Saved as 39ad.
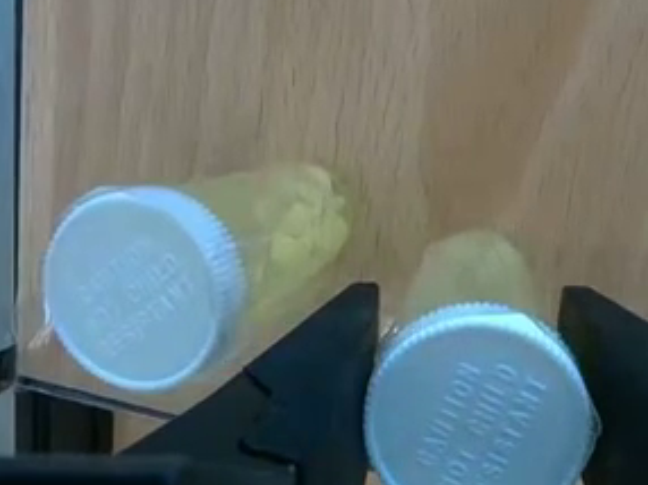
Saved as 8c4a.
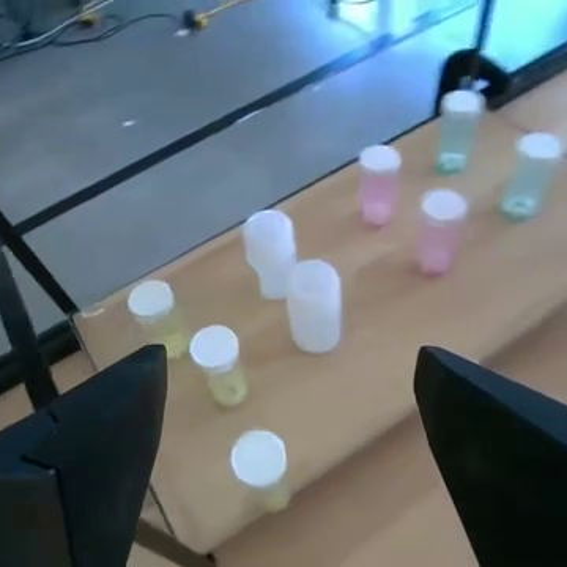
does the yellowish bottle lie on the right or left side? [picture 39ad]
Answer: Left.
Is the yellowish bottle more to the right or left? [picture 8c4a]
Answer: Left.
